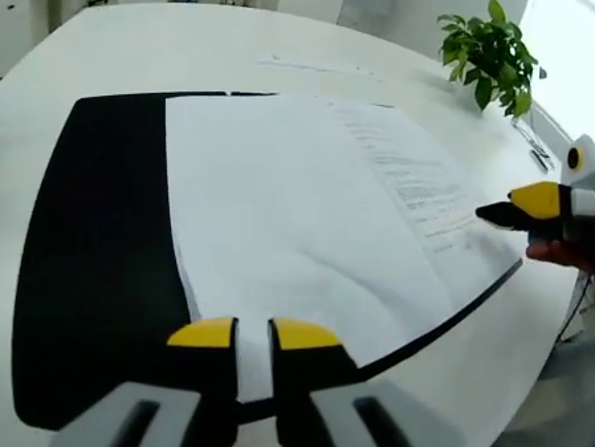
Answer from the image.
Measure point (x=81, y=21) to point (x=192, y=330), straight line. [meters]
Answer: Best guess: 0.804 meters.
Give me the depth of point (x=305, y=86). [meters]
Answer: Around 0.377 meters.
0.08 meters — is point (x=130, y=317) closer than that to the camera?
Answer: No.
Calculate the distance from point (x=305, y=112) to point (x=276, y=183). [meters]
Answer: Around 0.134 meters.
